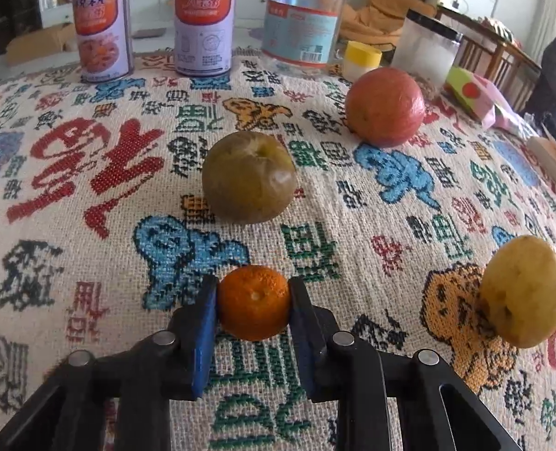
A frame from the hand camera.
- Identify whichever of the small yellow-lidded jar located at 363,60 and the woven cloth located at 70,229 lies farther from the camera.
- the small yellow-lidded jar
- distance from camera to the spot at pixel 370,140? Measure in millimeters.
- 219 mm
- What is the distance between the spot at pixel 370,140 and the small yellow-lidded jar located at 363,60, measured point to point? Measure in millimeters.
- 149 mm
- Which is the more faraway one, the smooth reddish-orange fruit located at 385,107 or the small mandarin located at 253,308?
- the smooth reddish-orange fruit
- Order the round olive-brown fruit located at 250,177 and the spot at pixel 462,218 by distance to the camera: which is closest?
- the round olive-brown fruit located at 250,177
- What's the distance from my viewpoint to the spot at pixel 350,286? Measure in millimeters.
- 142 mm
- Depth-wise, which is further back, the spot at pixel 225,408 or the spot at pixel 84,25?
- the spot at pixel 84,25
